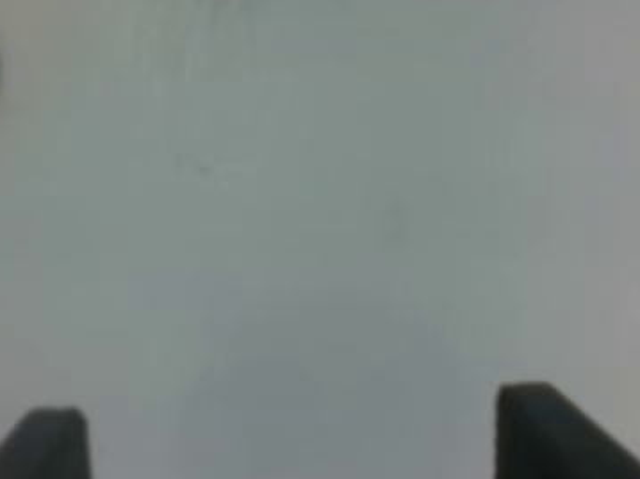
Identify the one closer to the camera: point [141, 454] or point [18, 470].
point [18, 470]

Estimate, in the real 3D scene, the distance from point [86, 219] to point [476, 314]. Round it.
6 inches

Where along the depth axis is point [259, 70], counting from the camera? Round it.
19 inches

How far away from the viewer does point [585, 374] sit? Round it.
16 inches

